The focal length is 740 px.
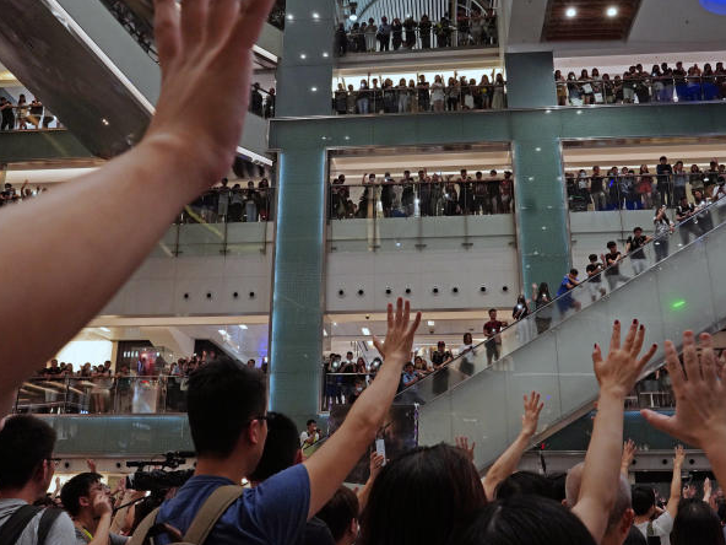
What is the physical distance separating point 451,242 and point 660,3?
7185mm

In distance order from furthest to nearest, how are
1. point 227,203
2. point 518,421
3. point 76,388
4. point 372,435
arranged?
point 227,203, point 76,388, point 518,421, point 372,435

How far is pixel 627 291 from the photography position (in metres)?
10.1

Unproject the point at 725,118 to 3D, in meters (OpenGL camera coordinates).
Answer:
(8.35, 3.55, -16.89)

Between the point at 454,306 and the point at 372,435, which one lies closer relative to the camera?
the point at 372,435

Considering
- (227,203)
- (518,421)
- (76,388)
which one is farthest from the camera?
(227,203)

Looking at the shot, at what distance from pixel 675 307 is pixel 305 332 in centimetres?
795

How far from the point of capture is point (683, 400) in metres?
1.56

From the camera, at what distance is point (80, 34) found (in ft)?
43.9

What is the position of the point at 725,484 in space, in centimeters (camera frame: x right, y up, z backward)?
(68, -39, -140)

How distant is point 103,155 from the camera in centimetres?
1838

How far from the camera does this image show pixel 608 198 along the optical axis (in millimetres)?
16359

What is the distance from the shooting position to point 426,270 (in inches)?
654

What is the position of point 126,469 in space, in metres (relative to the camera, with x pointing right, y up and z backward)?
(-4.49, -3.74, -14.42)

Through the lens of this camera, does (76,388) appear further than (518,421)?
Yes

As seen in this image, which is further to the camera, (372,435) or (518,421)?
(518,421)

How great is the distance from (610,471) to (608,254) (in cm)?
1240

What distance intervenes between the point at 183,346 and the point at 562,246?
9.89 metres

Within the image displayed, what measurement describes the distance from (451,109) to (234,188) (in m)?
5.47

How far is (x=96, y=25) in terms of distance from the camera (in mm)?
13981

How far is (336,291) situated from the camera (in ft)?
54.4

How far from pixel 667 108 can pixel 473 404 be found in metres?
10.9

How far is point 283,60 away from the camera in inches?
703
